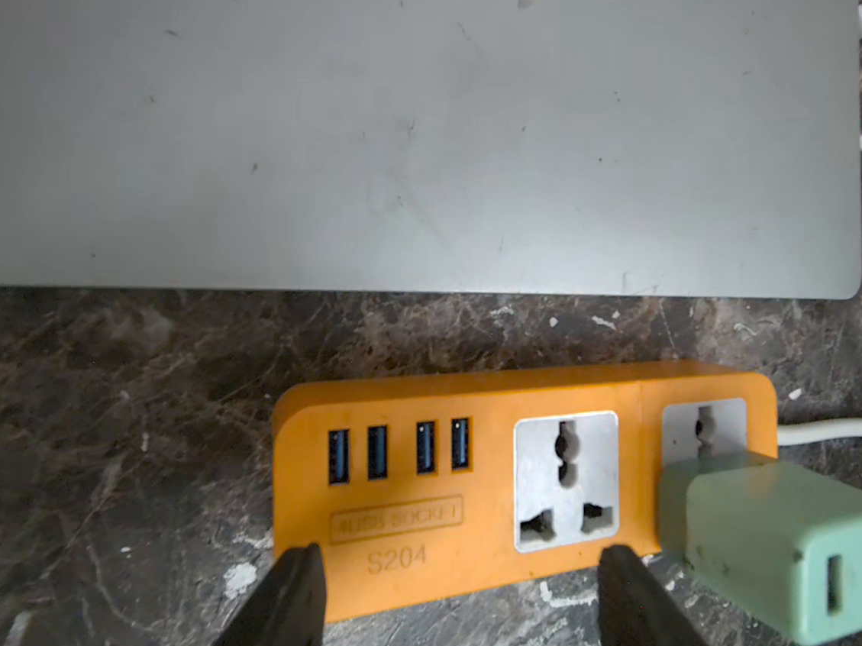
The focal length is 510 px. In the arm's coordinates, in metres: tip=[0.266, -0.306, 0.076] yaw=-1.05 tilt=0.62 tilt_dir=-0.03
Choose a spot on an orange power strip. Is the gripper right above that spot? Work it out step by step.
Orange power strip: pixel (398, 480)
Going straight down, the gripper lands at: (406, 507)
Gap right in the image ≈ -0.002 m
Gap up in the image ≈ 0.006 m
Image right, in the arm's axes = (cos(yaw), sin(yaw)) = (cos(-1.05), sin(-1.05)) = (0.498, -0.867)
Image up, in the arm's axes = (-sin(yaw), cos(yaw)) = (0.867, 0.498)
Move = gap right * image right + gap up * image up = -0.002 * (0.498, -0.867) + 0.006 * (0.867, 0.498) = (0.004, 0.005) m
Goal = tip + move = (0.266, -0.306) + (0.004, 0.005) = (0.270, -0.301) m
Distance to move = sqrt(0.004^2 + 0.005^2) = 0.006 m
Lined up (within 0.02 m)? 0.006 < 0.02, so yes
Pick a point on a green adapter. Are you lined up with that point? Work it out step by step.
Green adapter: pixel (795, 544)
Going straight down, the gripper lands at: (406, 507)
Gap right in the image ≈ 0.076 m
Gap up in the image ≈ -0.003 m
Image right, in the arm's axes = (cos(yaw), sin(yaw)) = (cos(-1.05), sin(-1.05)) = (0.498, -0.867)
Image up, in the arm's axes = (-sin(yaw), cos(yaw)) = (0.867, 0.498)
Move = gap right * image right + gap up * image up = 0.076 * (0.498, -0.867) + (-0.003) * (0.867, 0.498) = (0.035, -0.067) m
Goal = tip + move = (0.266, -0.306) + (0.035, -0.067) = (0.301, -0.373) m
Distance to move = sqrt(0.035^2 + (-0.067)^2) = 0.076 m
Lined up (within 0.02 m)? 0.076 >= 0.02, so no
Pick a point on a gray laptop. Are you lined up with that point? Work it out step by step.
Gray laptop: pixel (250, 85)
Going straight down, the gripper lands at: (406, 507)
Gap right in the image ≈ -0.038 m
Gap up in the image ≈ 0.100 m
Image right, in the arm's axes = (cos(yaw), sin(yaw)) = (cos(-1.05), sin(-1.05)) = (0.498, -0.867)
Image up, in the arm's axes = (-sin(yaw), cos(yaw)) = (0.867, 0.498)
Move = gap right * image right + gap up * image up = -0.038 * (0.498, -0.867) + 0.100 * (0.867, 0.498) = (0.068, 0.083) m
Goal = tip + move = (0.266, -0.306) + (0.068, 0.083) = (0.334, -0.223) m
Distance to move = sqrt(0.068^2 + 0.083^2) = 0.107 m
Lined up (within 0.02 m)? 0.107 >= 0.02, so no
